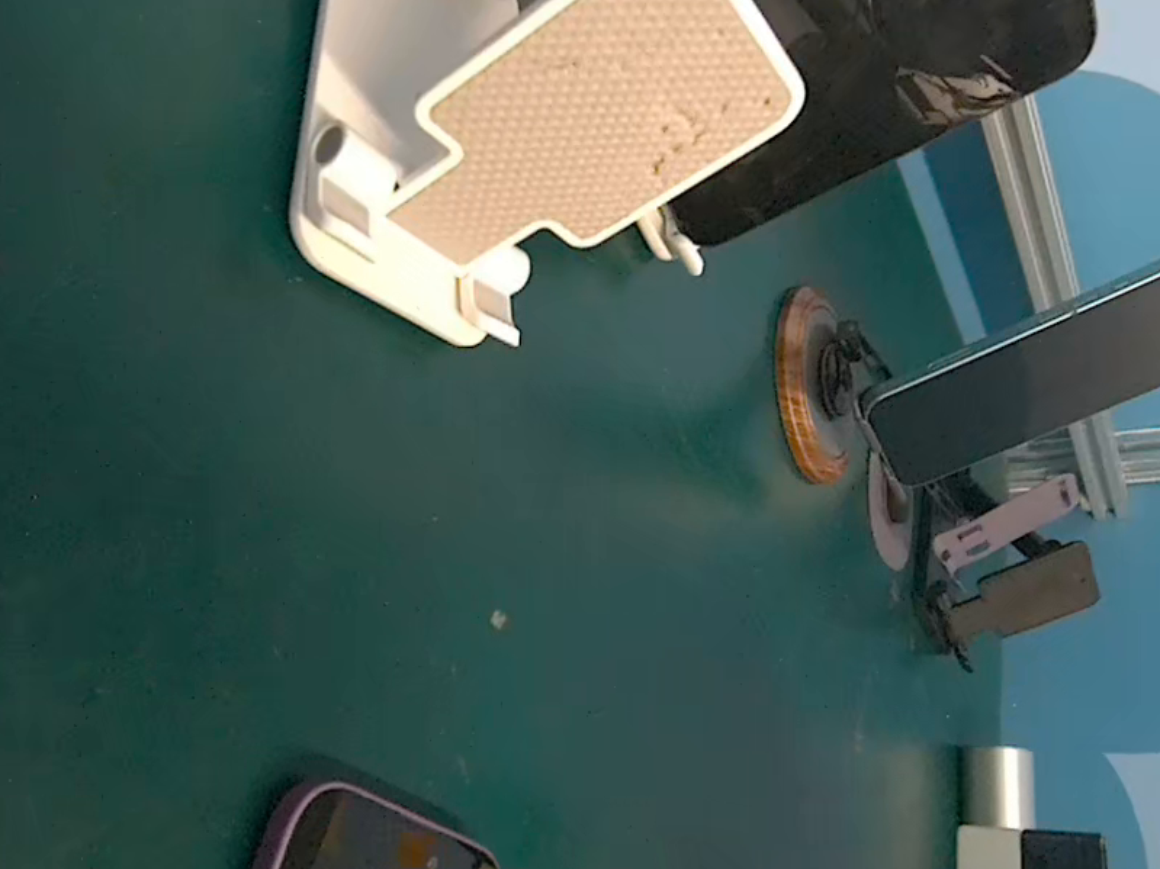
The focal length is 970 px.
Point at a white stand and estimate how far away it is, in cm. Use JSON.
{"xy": [439, 2], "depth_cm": 25.3}
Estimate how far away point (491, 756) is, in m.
0.26
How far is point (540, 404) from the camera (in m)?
0.29
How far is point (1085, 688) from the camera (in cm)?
83.9
